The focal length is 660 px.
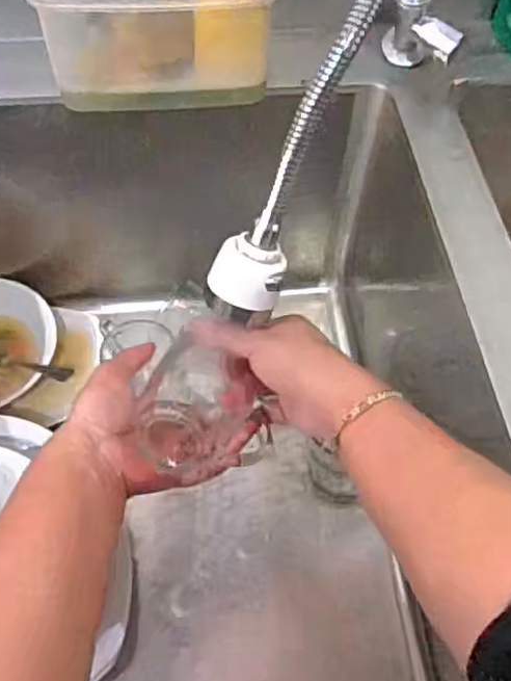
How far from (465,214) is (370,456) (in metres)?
0.193

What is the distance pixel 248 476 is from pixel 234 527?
4.9 centimetres

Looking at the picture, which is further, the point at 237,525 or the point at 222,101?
the point at 237,525

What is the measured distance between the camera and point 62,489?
38.5 cm

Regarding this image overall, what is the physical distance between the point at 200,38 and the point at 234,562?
457mm

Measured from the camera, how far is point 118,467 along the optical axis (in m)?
0.435

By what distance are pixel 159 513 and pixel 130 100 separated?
1.251 ft

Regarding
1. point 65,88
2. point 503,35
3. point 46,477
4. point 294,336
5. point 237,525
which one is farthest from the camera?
point 237,525

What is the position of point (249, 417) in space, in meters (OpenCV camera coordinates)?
(-0.004, 0.058, 0.514)

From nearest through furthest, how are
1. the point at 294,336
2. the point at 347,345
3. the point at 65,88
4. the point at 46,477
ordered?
the point at 46,477 < the point at 294,336 < the point at 65,88 < the point at 347,345

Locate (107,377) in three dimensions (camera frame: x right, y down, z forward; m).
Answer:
(-0.101, 0.025, 0.458)

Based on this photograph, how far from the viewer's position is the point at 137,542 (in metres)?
0.639

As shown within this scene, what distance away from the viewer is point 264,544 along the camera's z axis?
25.26 inches

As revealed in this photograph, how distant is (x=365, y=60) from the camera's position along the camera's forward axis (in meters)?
0.547

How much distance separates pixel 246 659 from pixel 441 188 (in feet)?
1.416

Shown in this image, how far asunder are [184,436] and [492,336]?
0.219m

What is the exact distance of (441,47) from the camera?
0.497m

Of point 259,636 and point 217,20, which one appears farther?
point 259,636

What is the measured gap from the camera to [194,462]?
0.475 metres

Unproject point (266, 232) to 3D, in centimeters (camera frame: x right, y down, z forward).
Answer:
(0.7, -6.9, 41.8)

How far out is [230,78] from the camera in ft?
1.614

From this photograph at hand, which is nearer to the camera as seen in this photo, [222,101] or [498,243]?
[498,243]

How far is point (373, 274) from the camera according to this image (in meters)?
0.713
